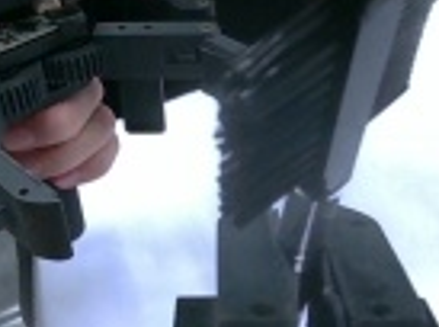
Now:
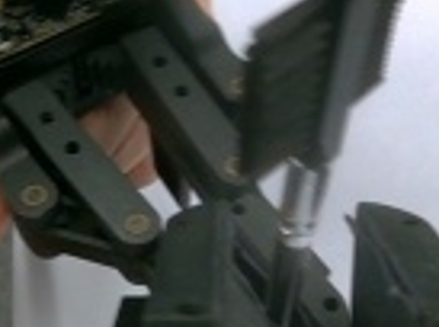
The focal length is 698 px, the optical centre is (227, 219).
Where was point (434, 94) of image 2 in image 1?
[397, 188]
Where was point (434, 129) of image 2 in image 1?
[400, 214]
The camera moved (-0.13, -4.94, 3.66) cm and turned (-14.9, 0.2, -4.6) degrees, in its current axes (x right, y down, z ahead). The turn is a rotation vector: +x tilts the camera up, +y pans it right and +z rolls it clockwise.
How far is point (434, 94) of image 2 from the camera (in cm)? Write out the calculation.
Match in image 1: (397, 188)
Lens distortion: small
Corrected for the turn = (397, 188) rotated by (14.9, -0.2, 4.6) degrees = (411, 15)
Disparity in y = 15 − 94 = -79 px
Pixels from centre = 15 − 219 = -204 px
Depth = (focal length × move down − pixels from centre × move ahead) / disparity = (698 × (-4.94) − (-204) × 3.66) / (-79) = (-3448.12 − (-746.64)) / (-79) = -2701.48 / (-79) = 34.2 cm
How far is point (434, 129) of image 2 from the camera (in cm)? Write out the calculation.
Match in image 1: (400, 214)
Lens distortion: small
Corrected for the turn = (400, 214) rotated by (14.9, -0.2, 4.6) degrees = (411, 43)
Disparity in y = 43 − 129 = -86 px
Pixels from centre = 43 − 219 = -176 px
Depth = (focal length × move down − pixels from centre × move ahead) / disparity = (698 × (-4.94) − (-176) × 3.66) / (-86) = (-3448.12 − (-644.16)) / (-86) = -2803.96 / (-86) = 32.6 cm
